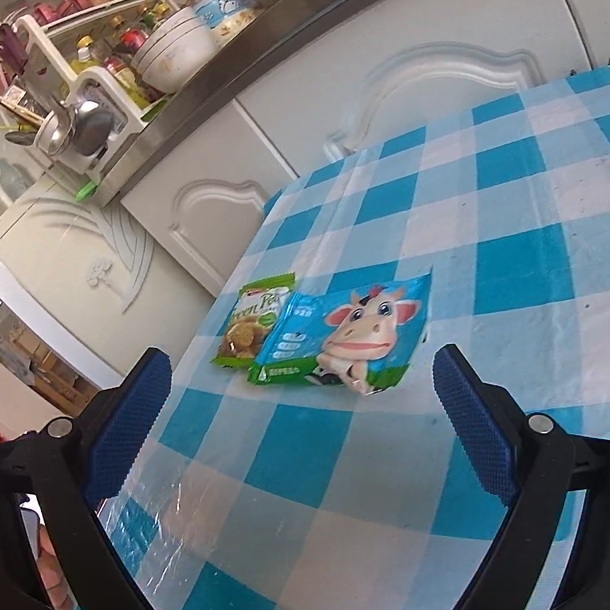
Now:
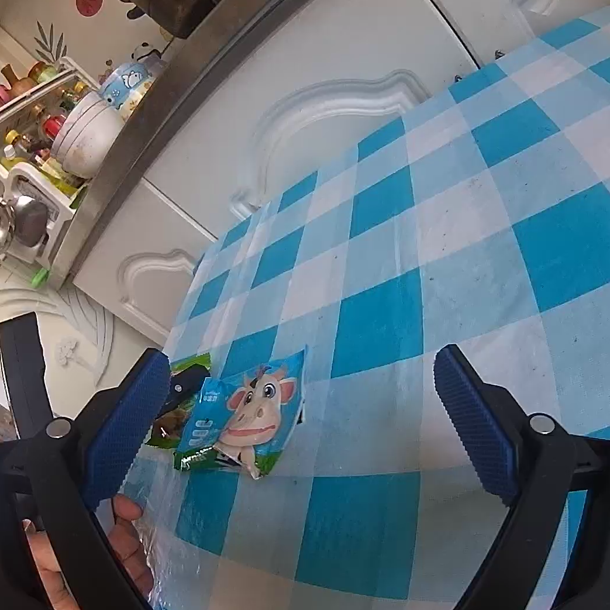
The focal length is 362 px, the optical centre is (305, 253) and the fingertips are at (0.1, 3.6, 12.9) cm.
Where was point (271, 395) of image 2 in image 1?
[388, 313]
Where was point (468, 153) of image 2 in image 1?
[595, 137]
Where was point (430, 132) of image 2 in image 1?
[553, 112]
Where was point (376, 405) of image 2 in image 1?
[531, 341]
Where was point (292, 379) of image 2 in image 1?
[413, 301]
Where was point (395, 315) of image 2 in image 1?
[541, 261]
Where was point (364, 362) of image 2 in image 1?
[512, 300]
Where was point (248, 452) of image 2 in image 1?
[361, 367]
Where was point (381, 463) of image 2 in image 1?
[539, 394]
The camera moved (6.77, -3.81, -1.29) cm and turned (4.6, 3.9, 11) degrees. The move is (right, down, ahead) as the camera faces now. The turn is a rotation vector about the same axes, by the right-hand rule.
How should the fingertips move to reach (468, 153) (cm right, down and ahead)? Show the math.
In image 1: (595, 137)
Lens distortion: too large to triangulate
Estimated depth ≈ 22.5 cm
Right of the camera ≈ 11.3 cm
Down from the camera ≈ -6.9 cm
Offset = (right, down, depth) − fingertips = (11.3, -6.9, 22.5) − (0.1, 3.6, 12.9) = (11.2, -10.5, 9.6) cm
Between the fingers? no
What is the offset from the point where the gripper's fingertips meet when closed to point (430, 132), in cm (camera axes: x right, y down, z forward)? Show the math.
In image 1: (553, 112)
Lens distortion: too large to triangulate
Estimated depth ≈ 27.9 cm
Right of the camera ≈ 10.5 cm
Down from the camera ≈ -10.2 cm
Offset = (right, down, depth) − fingertips = (10.5, -10.2, 27.9) − (0.1, 3.6, 12.9) = (10.4, -13.8, 15.0) cm
Between the fingers? no
